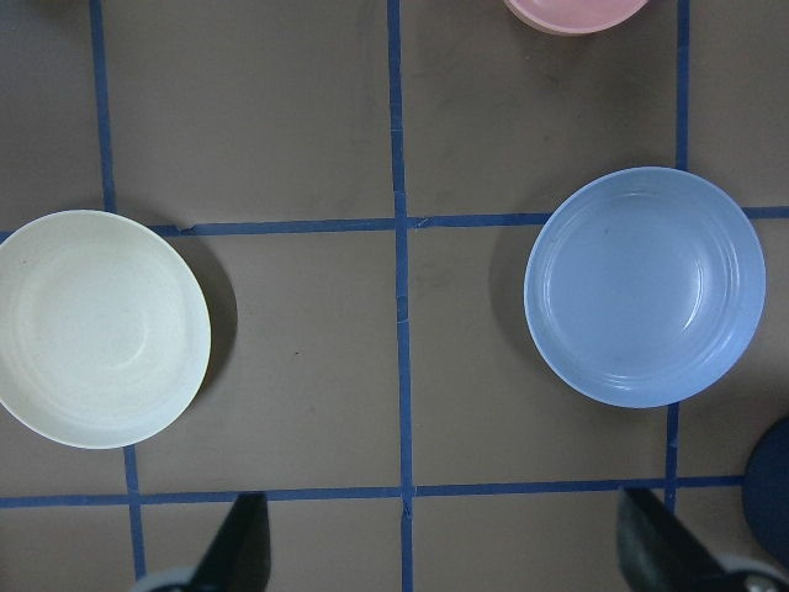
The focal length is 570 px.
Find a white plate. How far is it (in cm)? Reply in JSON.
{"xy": [100, 326], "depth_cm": 49.6}
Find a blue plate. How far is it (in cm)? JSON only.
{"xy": [642, 285], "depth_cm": 49.3}
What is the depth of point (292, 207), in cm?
49.0
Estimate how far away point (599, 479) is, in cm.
51.8
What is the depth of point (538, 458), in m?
0.52
